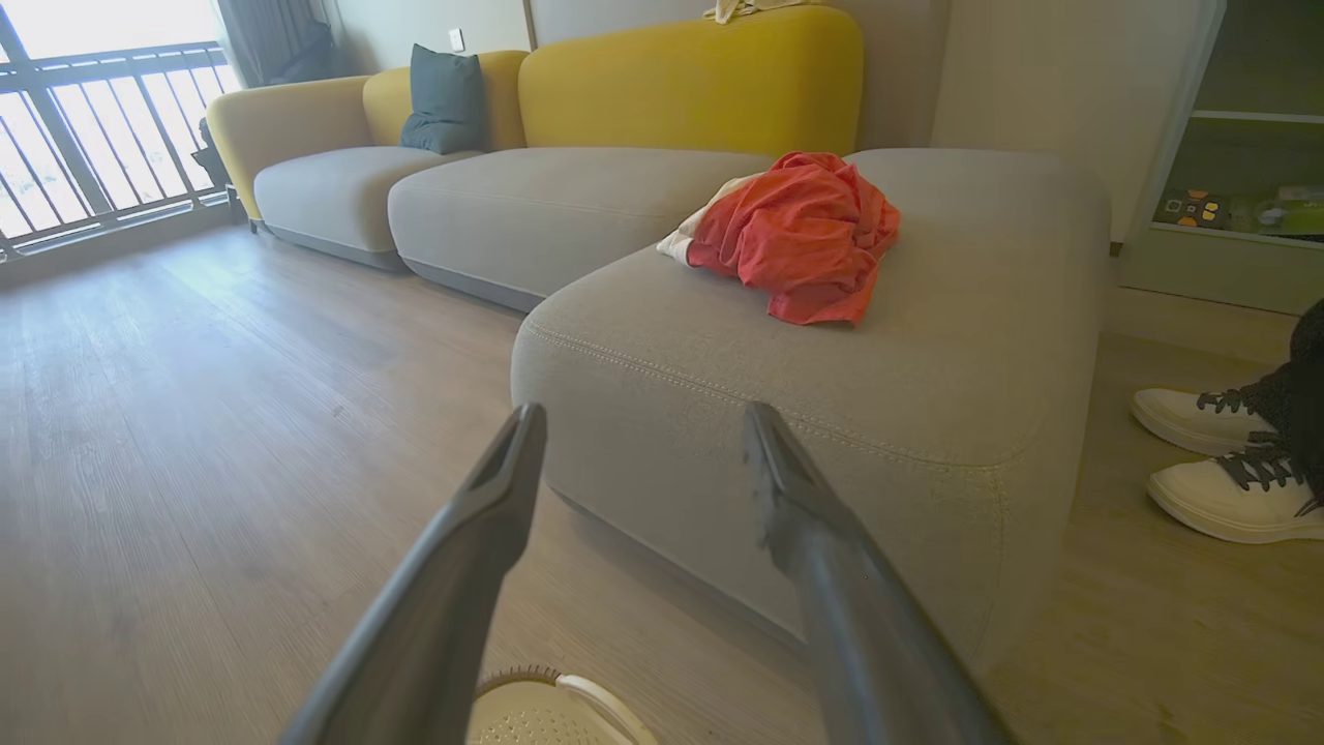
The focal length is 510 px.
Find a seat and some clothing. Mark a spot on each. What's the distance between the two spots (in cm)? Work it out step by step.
Seat: pixel (828, 352), depth ≈ 42.3 cm
Clothing: pixel (801, 234), depth ≈ 44.8 cm
Difference in the image plane ≈ 10.6 cm
Depth difference = 44.8 − 42.3 = 2.5 cm
Total distance = √(difference in the image plane² + depth difference²) = √(10.6² + 2.5²) = 10.9 cm
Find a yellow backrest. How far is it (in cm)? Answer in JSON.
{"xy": [683, 77], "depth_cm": 130.1}
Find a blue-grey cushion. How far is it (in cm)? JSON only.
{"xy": [444, 99], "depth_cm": 171.6}
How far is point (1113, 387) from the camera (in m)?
0.914
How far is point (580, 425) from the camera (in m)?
0.552
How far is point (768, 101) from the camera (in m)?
1.190
